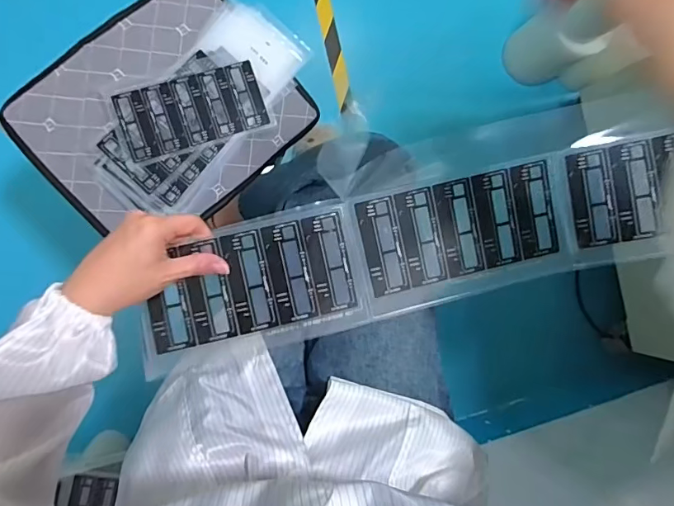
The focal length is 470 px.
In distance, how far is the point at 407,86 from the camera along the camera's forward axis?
3.309 feet

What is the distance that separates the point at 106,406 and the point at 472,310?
32.39 inches

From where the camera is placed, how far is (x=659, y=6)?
23.1 cm

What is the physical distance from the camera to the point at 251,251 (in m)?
0.408

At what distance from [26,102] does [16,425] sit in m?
0.409

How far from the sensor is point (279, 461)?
16.63 inches

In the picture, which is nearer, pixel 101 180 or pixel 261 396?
pixel 261 396

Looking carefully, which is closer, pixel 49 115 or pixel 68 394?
pixel 68 394

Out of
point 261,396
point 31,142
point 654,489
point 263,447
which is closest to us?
point 654,489

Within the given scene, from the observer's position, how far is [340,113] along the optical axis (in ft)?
3.465

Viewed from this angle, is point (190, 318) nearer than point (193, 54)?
Yes

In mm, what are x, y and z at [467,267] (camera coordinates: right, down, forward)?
(119, 12, 441)

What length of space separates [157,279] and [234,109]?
30.3cm

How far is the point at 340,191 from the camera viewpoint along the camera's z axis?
1.384 feet

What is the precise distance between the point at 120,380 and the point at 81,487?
22.1 centimetres

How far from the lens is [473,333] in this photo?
113.2cm

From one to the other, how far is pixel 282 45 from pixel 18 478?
540 millimetres

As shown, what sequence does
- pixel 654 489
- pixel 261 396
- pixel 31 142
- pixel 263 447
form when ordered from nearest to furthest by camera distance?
pixel 654 489 → pixel 263 447 → pixel 261 396 → pixel 31 142

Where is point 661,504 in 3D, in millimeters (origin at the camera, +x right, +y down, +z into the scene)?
(188, 146, 291)

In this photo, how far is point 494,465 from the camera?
927 millimetres

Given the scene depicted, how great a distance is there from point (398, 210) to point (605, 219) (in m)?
0.187

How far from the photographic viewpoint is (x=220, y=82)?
591 mm

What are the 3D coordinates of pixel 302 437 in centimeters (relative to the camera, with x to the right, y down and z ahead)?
(-3.3, 17.2, 44.5)
